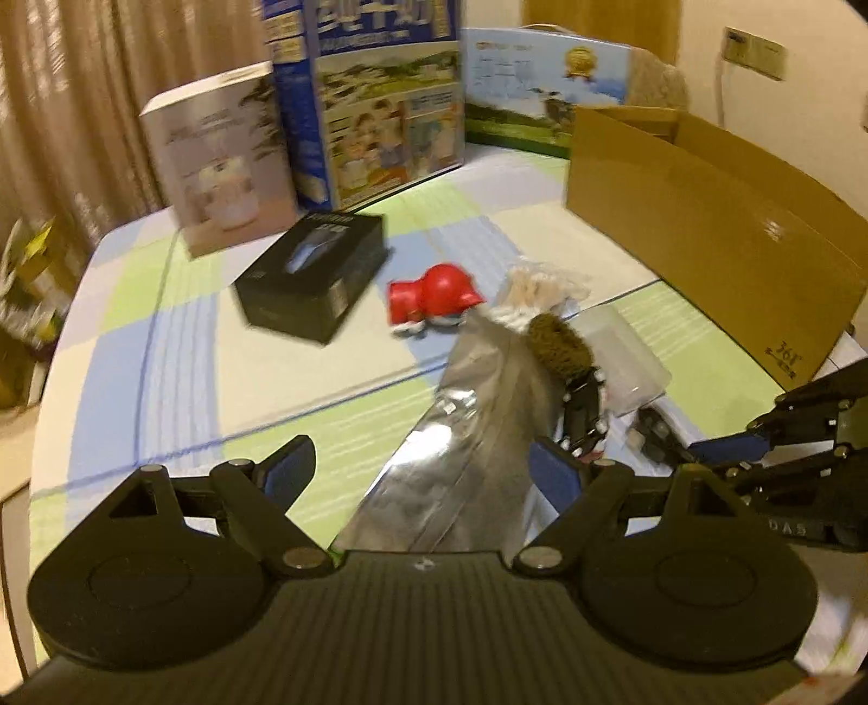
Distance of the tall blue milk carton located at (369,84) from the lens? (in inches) 14.3 inches
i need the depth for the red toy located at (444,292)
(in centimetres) 28.5 centimetres
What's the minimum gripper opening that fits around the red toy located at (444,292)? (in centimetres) 3.9 centimetres
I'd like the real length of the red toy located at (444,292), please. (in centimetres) 6.4 centimetres
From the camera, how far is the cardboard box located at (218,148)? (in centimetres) 33.2 centimetres
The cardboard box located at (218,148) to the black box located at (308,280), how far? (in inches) 7.7 inches
